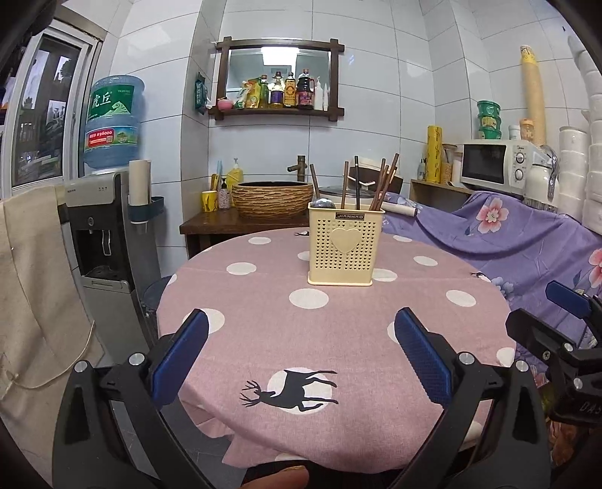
Distance of the point at <439, 90> from the lens (inches)? 44.4
I want the one farther from the camera, the point at <409, 219> or the point at <499, 236>. point at <409, 219>
Range to the point at <174, 205> (inches)? 35.8
Depth reading at the point at <256, 426> (inches)? 6.7
Find the distance between the point at <155, 234> and the camera. I need it in inches. 36.9
Any idea how far the point at <155, 234> is from the point at <174, 205> (inches)? 6.9
From where this photo was taken, how far away is the point at <482, 122> (inches)? 31.8
